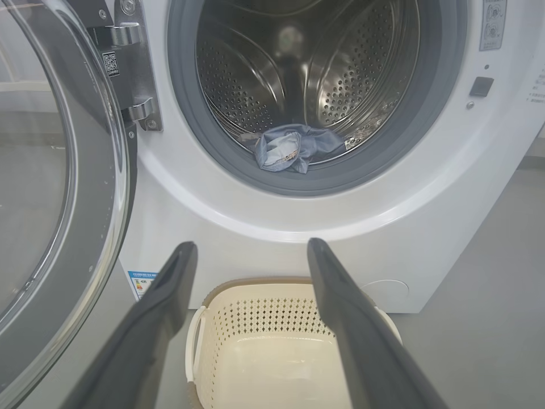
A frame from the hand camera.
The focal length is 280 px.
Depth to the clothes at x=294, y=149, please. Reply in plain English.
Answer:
Estimated at 16.9 in.
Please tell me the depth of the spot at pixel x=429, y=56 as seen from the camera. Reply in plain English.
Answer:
About 12.3 in from the camera.
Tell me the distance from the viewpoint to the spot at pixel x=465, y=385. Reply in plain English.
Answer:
Its depth is about 19.0 in.
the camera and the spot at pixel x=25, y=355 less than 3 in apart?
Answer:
No
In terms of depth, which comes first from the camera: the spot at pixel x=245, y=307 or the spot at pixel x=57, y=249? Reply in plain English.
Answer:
The spot at pixel x=57, y=249.
